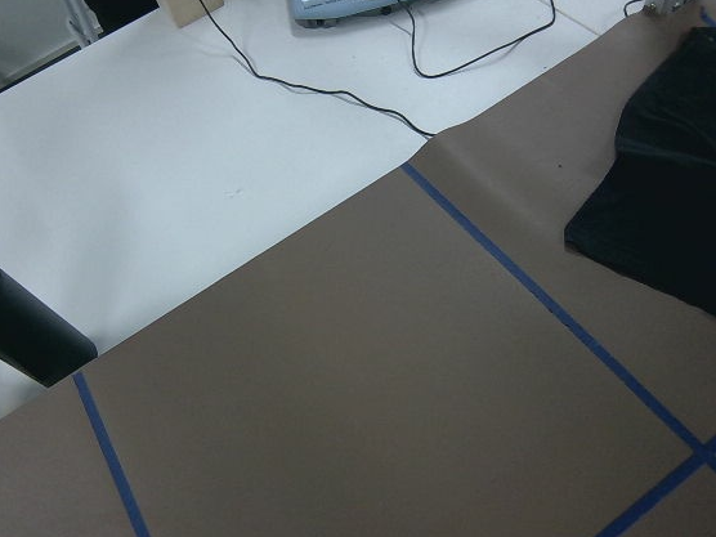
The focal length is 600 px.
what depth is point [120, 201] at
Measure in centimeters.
86.0 cm.
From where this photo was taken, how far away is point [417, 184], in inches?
25.5 in.
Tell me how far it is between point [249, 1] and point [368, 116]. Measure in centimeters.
38.5 cm.
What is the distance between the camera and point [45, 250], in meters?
0.834 m.
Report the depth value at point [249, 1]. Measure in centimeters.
107.2 cm.
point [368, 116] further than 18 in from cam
Yep.
